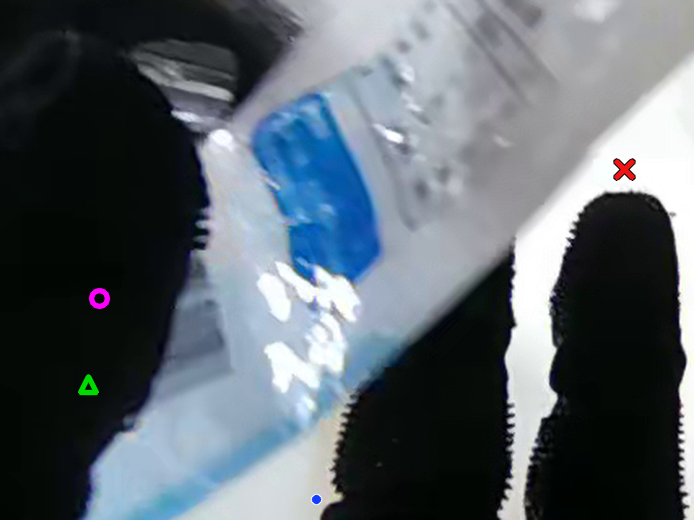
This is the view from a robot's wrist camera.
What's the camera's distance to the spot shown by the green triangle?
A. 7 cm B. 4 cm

A.

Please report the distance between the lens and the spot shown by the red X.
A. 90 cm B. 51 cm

A.

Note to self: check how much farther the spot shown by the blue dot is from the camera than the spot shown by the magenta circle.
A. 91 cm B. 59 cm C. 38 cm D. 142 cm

A.

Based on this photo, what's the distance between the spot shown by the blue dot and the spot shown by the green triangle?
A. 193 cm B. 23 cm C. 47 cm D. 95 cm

D.

